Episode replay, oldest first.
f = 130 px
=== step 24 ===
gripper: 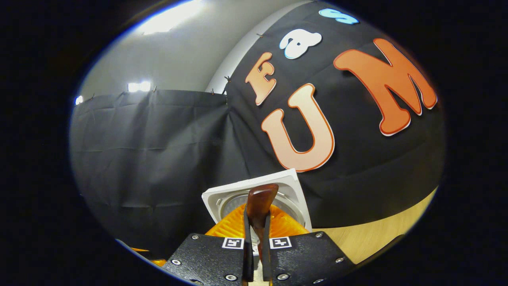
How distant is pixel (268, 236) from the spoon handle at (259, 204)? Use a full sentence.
The spoon handle at (259, 204) and pixel (268, 236) are 1.3 in apart.
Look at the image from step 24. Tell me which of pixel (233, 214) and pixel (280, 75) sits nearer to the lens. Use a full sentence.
Between pixel (233, 214) and pixel (280, 75), the one that comes first in depth is pixel (233, 214).
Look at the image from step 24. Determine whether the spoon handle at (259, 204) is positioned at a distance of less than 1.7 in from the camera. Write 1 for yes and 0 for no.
0
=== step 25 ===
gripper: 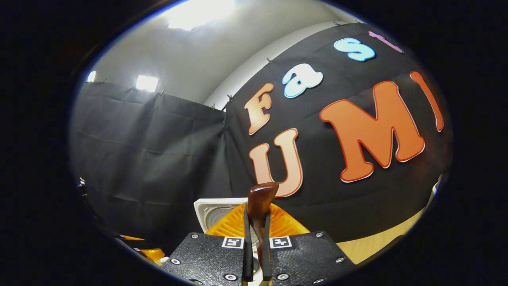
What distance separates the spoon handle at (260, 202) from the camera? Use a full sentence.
Measured from the camera, the spoon handle at (260, 202) is 4.0 in away.
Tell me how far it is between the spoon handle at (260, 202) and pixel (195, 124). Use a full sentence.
The Euclidean distance from the spoon handle at (260, 202) to pixel (195, 124) measures 48.5 in.
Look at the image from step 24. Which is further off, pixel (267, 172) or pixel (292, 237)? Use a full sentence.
Between pixel (267, 172) and pixel (292, 237), the object deeper in the scene is pixel (267, 172).
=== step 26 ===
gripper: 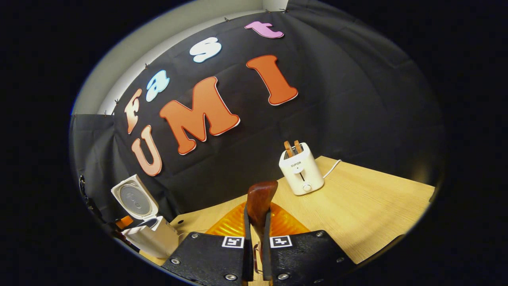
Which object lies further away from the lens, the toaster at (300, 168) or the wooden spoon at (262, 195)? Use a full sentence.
Seen from the camera, of the toaster at (300, 168) and the wooden spoon at (262, 195) the further one is the toaster.
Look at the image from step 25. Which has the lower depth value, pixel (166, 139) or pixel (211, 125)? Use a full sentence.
Looking at pixel (166, 139) and pixel (211, 125), what sits nearer the lens is pixel (166, 139).
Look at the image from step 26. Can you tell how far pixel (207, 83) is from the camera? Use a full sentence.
The range from the camera to pixel (207, 83) is 20.3 in.
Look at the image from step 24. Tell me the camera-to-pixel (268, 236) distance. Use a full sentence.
The depth of pixel (268, 236) is 2.8 in.
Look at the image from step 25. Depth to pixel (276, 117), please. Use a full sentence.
The range from the camera to pixel (276, 117) is 24.8 in.
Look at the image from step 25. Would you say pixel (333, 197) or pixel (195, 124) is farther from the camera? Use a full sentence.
Ranking pixel (333, 197) and pixel (195, 124) by depth, the farther comes out as pixel (195, 124).
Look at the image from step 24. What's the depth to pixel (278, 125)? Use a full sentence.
Measured from the camera, pixel (278, 125) is 20.4 in away.
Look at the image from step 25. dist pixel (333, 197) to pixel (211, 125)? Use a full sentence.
A string stretched from pixel (333, 197) to pixel (211, 125) would measure 49.4 in.
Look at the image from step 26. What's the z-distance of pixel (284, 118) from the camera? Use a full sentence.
Pixel (284, 118) sits 22.3 in from the camera.
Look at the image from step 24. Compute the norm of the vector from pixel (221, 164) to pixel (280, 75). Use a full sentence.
The straight-line distance between pixel (221, 164) and pixel (280, 75) is 32.2 in.
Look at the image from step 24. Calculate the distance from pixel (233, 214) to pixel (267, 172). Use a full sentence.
Between pixel (233, 214) and pixel (267, 172), the distance is 21.7 in.
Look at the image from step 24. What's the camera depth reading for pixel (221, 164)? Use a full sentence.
The distance between the lens and pixel (221, 164) is 38.6 in.
